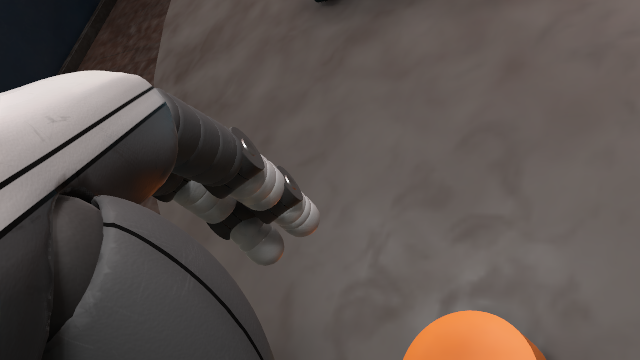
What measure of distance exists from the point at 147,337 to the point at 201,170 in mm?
80

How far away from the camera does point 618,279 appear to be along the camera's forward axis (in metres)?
0.222

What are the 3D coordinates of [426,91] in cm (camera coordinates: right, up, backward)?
(6.0, 4.9, -33.2)

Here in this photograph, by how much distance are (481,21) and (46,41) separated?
307.4cm

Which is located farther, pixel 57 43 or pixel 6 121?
pixel 57 43

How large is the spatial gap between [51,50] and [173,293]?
128.55 inches

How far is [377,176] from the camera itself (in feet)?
1.056

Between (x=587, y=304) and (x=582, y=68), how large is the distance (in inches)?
4.52

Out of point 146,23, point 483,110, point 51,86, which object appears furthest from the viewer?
point 146,23

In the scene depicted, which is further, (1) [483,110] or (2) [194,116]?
(1) [483,110]

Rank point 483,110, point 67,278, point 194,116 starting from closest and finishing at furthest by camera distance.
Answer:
point 67,278
point 194,116
point 483,110

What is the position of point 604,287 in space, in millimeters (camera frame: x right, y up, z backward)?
(107, -40, -223)

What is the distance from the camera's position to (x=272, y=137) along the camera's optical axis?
0.397 metres

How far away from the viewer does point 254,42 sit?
1.560 ft

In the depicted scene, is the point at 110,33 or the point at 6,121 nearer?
the point at 6,121

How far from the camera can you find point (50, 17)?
9.794 ft

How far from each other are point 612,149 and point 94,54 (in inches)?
122.08

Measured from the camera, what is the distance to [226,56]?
1.614ft

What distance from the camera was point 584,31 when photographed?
0.287m

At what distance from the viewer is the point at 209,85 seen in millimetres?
485

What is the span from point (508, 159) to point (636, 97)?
0.059 metres

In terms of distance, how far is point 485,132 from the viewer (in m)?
0.293

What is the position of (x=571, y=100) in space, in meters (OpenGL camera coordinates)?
(0.116, 0.037, -0.273)
